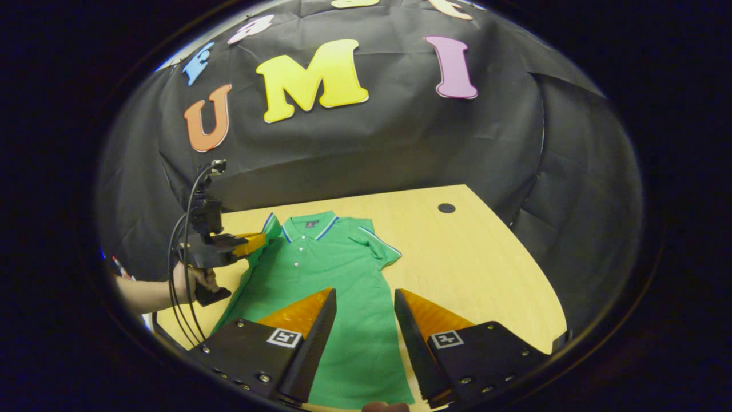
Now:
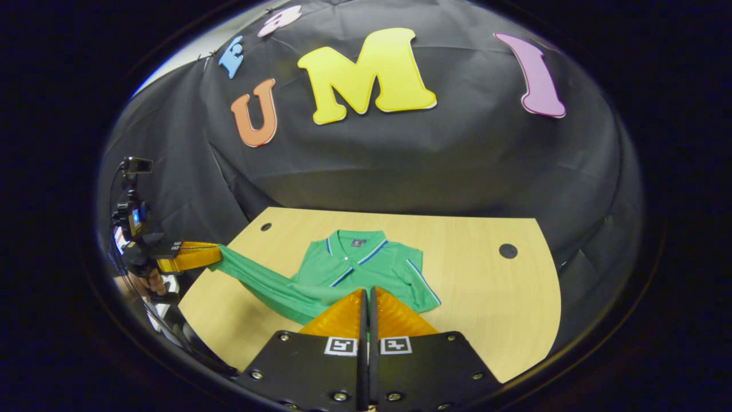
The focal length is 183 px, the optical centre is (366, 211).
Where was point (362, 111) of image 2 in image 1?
[308, 108]
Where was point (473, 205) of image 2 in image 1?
[406, 179]
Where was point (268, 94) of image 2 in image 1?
[223, 99]
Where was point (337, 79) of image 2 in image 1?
[289, 83]
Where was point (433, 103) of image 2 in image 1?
[366, 97]
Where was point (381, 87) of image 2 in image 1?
[324, 88]
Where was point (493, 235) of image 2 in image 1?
[430, 199]
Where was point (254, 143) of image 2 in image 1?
[204, 148]
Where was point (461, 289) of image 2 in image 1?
[416, 240]
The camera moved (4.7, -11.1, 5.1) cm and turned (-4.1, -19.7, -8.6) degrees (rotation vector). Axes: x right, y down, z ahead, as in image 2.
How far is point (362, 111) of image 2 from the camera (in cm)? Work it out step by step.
Match in image 1: (308, 108)
Lens distortion: too large to triangulate
Depth ≈ 41.2 cm
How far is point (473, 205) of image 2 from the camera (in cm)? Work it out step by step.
Match in image 1: (406, 179)
Lens distortion: too large to triangulate
Depth ≈ 48.5 cm
